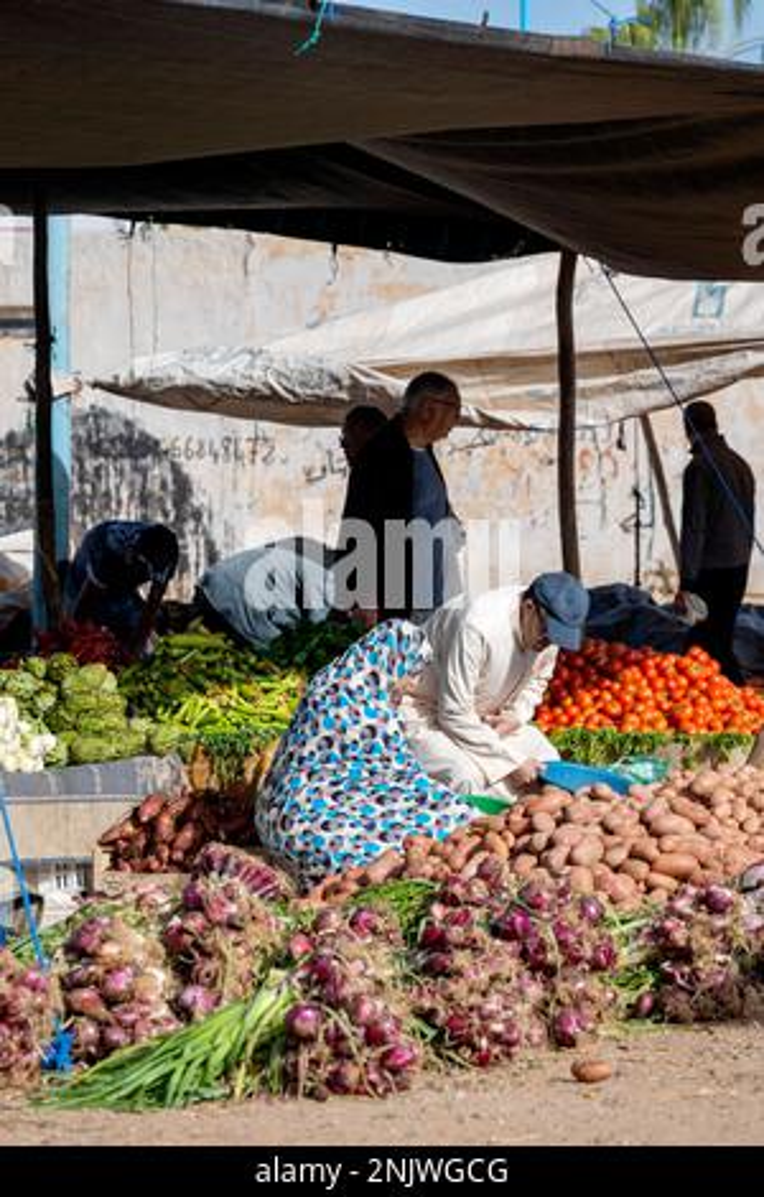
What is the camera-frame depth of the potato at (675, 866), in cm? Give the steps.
Edge pixels: (653, 861), (699, 871)
True span across the line of sight ~ 12.2 cm
Span in pixels = sqrt((699 - 653)**2 + (871 - 861)**2) = 47 px
Focal length ~ 3960 px
Depth = focal length * true span / span in pixels = 3960 * 12.2 / 47 = 1027.9 cm
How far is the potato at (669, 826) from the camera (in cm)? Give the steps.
Edge pixels: (649, 828), (693, 825)
True span across the line of sight ~ 12.2 cm
Span in pixels = sqrt((693 - 649)**2 + (828 - 825)**2) = 44 px
Depth = focal length * true span / span in pixels = 3960 * 12.2 / 44 = 1098.0 cm
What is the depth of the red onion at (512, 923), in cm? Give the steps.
Edge pixels: (492, 926), (533, 926)
True span across the line of sight ~ 9.2 cm
Span in pixels = 533 - 492 = 41 px
Depth = focal length * true span / span in pixels = 3960 * 9.2 / 41 = 888.6 cm
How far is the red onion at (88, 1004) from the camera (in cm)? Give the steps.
Edge pixels: (66, 1004), (105, 1004)
True span across the line of sight ~ 8.4 cm
Span in pixels = 105 - 66 = 39 px
Depth = focal length * true span / span in pixels = 3960 * 8.4 / 39 = 852.9 cm
